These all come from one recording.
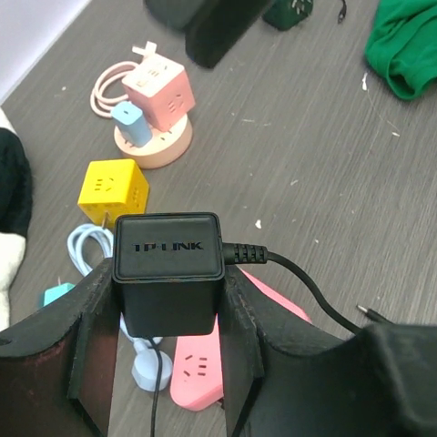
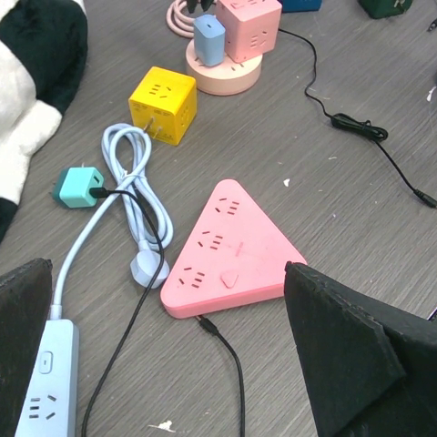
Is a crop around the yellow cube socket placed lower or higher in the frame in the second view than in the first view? higher
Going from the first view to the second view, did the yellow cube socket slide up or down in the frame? up
